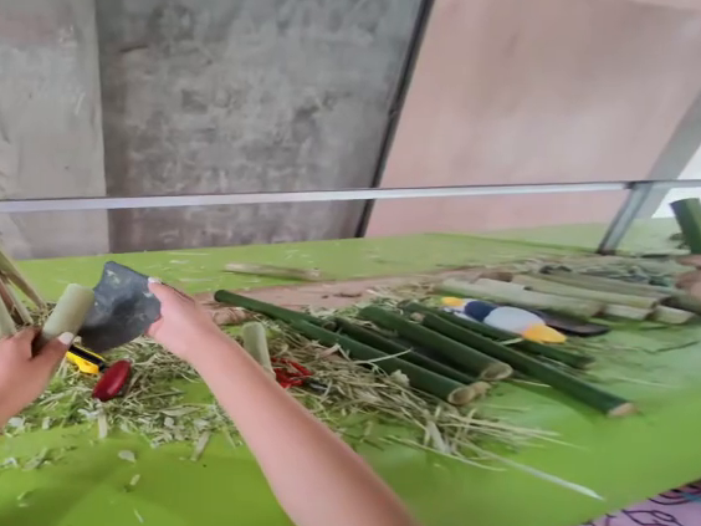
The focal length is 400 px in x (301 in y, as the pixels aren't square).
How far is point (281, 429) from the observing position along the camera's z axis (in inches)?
11.74

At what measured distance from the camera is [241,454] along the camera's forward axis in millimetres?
331

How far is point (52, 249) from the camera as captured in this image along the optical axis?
5.217 feet

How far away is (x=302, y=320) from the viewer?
0.71m

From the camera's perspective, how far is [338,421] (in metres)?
0.44

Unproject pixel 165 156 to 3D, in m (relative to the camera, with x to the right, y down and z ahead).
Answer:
(-0.943, -0.846, 2.273)

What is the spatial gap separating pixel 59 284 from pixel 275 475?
0.85m

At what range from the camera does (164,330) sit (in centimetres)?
36.0

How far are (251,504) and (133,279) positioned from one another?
30.4cm

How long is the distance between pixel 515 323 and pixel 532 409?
0.887ft

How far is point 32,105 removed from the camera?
4.260ft

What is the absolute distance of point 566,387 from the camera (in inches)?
24.35

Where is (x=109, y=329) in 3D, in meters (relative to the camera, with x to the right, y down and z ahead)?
(-0.224, 0.083, 0.364)

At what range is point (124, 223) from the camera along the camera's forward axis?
7.113 feet

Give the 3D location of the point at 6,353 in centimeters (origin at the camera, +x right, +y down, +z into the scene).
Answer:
(-25.8, 9.1, 24.3)
